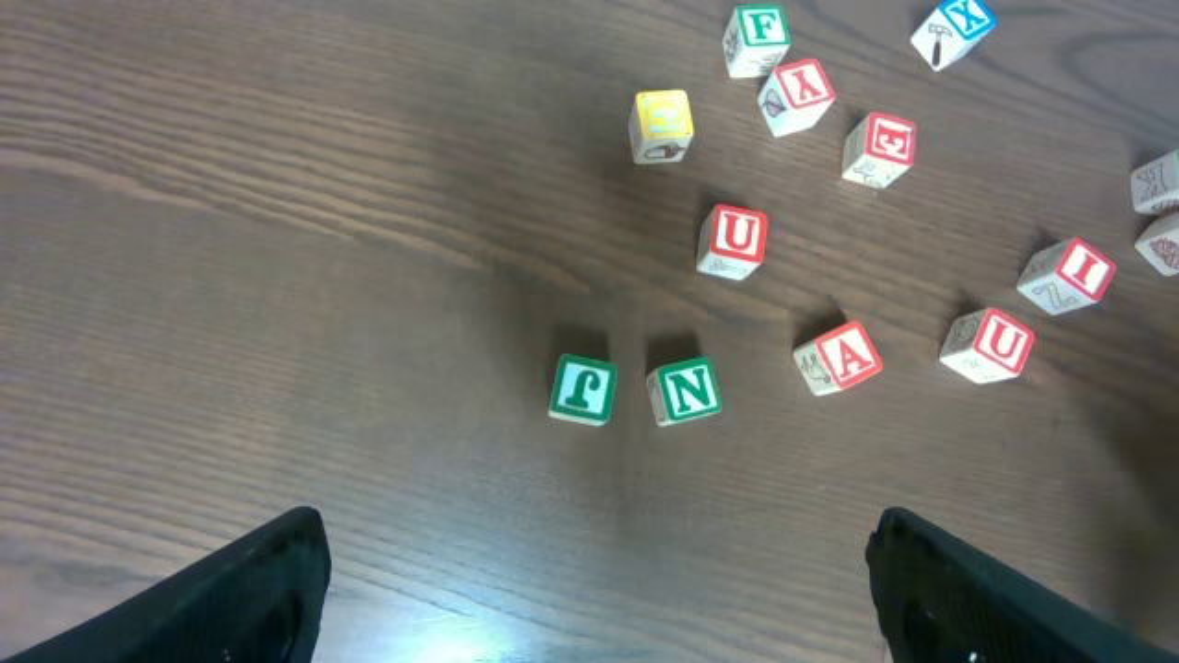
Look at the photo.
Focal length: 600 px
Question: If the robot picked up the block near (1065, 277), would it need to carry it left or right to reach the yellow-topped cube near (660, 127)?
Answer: Left.

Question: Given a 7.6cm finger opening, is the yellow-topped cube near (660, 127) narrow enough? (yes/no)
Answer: Yes.

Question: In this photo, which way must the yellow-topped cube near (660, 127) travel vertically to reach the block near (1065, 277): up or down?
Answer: Down.

